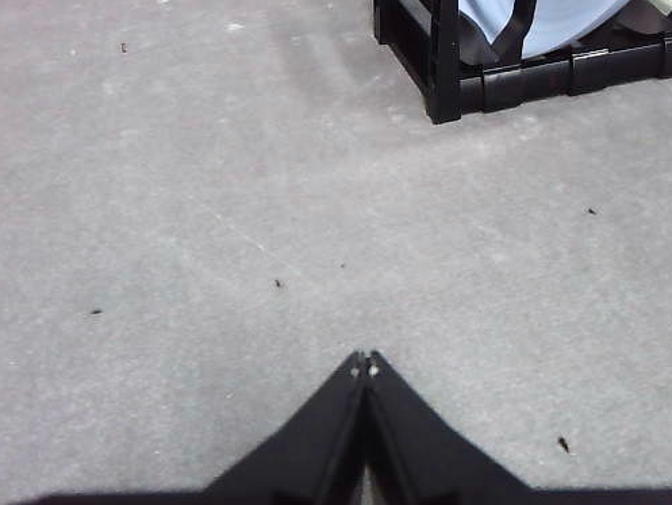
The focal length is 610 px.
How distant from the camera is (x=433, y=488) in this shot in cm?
7.8

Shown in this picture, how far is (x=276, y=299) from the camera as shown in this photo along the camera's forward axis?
25.0 cm

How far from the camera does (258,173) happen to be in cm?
31.3

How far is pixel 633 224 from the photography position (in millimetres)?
268

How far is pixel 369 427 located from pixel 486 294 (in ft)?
0.476

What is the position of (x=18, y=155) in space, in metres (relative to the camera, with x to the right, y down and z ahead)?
(-0.169, -0.052, 0.337)

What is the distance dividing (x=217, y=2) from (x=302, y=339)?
0.342 m

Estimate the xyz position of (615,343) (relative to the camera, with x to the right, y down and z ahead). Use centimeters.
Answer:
(10.3, 3.3, 22.3)

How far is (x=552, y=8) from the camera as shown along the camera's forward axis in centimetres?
34.0

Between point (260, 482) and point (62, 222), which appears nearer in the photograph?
point (260, 482)

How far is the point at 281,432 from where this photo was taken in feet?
0.312

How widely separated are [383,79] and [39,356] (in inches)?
9.71

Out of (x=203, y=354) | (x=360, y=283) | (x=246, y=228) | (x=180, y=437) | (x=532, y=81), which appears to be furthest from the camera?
(x=532, y=81)

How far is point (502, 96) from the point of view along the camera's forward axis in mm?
340

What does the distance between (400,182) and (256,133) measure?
0.298ft

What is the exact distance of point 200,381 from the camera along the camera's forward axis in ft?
0.735

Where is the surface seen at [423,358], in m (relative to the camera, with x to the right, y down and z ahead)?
(0.032, 0.039, 0.224)

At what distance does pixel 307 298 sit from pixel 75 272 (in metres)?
0.102

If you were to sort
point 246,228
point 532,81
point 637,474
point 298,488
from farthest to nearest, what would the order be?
point 532,81, point 246,228, point 637,474, point 298,488

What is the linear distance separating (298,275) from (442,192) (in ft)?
0.278

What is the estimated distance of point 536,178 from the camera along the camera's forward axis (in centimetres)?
29.6

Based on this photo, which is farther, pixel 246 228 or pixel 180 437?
pixel 246 228

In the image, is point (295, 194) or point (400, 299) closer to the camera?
point (400, 299)
